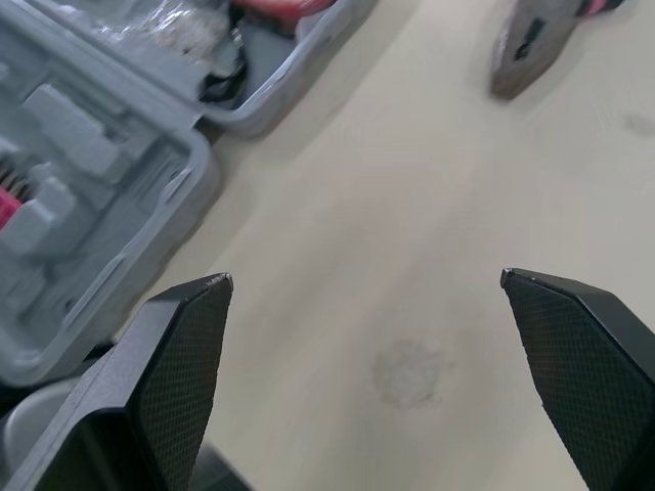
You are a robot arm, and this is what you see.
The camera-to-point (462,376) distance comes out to 14.2 centimeters.
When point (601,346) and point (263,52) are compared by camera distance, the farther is point (263,52).
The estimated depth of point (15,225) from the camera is 16.7 centimeters.
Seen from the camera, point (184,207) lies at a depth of 15.8 centimeters.
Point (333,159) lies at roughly 17.4 centimeters from the camera.
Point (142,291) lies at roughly 16.2 centimeters from the camera.
